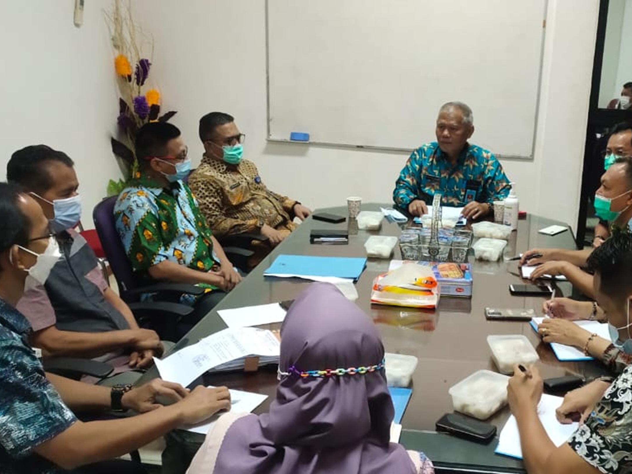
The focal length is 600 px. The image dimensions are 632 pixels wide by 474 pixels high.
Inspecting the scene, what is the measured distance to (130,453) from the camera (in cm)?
131

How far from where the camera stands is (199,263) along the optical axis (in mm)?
2609

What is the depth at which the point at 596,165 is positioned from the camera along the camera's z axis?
4085mm

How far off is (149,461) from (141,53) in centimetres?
331

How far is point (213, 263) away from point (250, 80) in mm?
2144

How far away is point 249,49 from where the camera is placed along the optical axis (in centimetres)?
437

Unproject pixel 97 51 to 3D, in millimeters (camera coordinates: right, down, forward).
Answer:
(-1492, -1262, 4070)

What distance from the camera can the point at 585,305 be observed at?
5.66ft

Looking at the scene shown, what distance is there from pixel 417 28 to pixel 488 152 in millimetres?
1264

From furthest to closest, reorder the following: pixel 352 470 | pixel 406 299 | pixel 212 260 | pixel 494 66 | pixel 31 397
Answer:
1. pixel 494 66
2. pixel 212 260
3. pixel 406 299
4. pixel 31 397
5. pixel 352 470

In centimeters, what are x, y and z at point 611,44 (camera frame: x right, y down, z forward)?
(197, -128, 400)

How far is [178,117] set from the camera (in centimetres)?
460

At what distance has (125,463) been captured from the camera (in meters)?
1.47

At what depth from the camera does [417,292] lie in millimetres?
1835

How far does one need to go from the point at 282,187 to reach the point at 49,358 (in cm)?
302

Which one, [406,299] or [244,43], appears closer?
[406,299]

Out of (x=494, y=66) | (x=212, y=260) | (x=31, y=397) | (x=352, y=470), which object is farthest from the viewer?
(x=494, y=66)

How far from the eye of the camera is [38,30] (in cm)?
345

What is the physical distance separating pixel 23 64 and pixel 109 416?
2.52 meters

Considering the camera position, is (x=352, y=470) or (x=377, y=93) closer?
(x=352, y=470)

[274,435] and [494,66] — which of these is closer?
[274,435]

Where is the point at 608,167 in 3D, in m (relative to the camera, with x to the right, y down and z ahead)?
(1.38, -0.33, 2.84)

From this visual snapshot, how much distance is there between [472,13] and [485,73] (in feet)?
1.30
